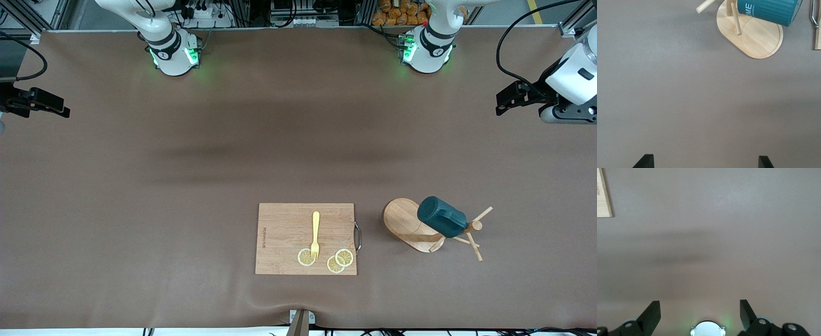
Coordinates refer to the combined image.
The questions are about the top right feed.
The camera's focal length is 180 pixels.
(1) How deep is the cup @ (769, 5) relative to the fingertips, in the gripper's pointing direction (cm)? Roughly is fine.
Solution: 14 centimeters
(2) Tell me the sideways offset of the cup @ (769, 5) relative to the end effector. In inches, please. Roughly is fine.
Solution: 4 inches to the right
